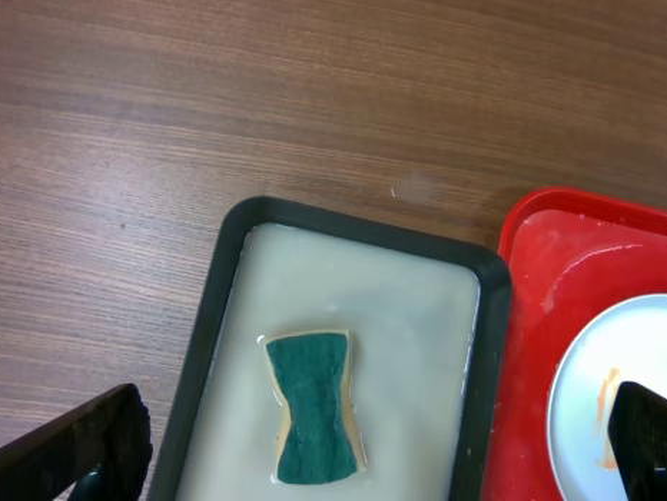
**Question:** After a quarter turn to the left, which edge would the red tray seen at (597, 251) be closer to, the top or bottom?
**Answer:** Top

**Question:** Pushed sideways the long way to the frame's border, which border does the red tray seen at (597, 251) hit, left or right?
**Answer:** Left

